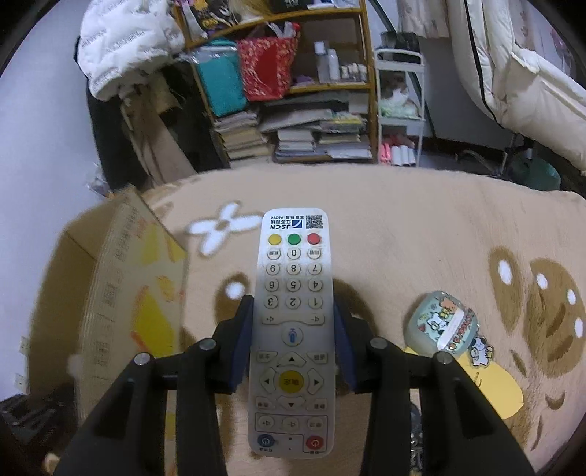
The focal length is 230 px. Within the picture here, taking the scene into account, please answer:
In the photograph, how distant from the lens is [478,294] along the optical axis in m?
0.16

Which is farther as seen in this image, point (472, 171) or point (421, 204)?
point (472, 171)

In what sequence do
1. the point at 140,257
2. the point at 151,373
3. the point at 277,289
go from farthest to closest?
the point at 140,257, the point at 277,289, the point at 151,373

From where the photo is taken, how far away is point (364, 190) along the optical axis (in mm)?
275

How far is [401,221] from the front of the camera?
0.23 m

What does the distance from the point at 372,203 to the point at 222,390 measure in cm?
24.9

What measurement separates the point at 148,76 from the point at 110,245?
90.4 cm

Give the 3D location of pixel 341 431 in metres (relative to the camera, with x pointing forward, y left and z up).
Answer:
(0.120, -0.036, -0.139)

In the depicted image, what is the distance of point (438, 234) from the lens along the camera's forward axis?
0.692ft

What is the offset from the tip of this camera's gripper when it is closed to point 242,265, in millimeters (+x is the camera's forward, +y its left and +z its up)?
(97, 53, 13)

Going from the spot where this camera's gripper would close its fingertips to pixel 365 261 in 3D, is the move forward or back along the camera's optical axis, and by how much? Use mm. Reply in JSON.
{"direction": "forward", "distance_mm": 79}

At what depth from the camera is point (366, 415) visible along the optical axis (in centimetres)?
12.5

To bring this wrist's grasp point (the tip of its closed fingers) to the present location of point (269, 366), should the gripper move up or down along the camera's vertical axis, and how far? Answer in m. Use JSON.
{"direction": "down", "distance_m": 0.024}

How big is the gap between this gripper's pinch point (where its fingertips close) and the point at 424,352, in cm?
10.4

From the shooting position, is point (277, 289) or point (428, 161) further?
point (428, 161)

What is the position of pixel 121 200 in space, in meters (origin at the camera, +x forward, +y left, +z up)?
(0.168, 0.165, 0.041)

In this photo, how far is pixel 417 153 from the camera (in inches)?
31.55

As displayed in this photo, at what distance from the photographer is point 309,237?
0.13m

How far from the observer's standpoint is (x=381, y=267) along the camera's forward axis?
202 millimetres

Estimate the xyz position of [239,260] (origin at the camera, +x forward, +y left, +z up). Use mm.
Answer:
(232, 56, -18)

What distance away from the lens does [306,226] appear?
0.13 metres

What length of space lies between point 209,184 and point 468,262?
391mm

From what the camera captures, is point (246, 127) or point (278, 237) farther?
point (246, 127)

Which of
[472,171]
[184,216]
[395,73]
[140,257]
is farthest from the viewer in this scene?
[472,171]

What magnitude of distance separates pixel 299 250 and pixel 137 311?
12.9cm

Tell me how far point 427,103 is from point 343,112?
49.2 cm

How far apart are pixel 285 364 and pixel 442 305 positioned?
0.424 feet
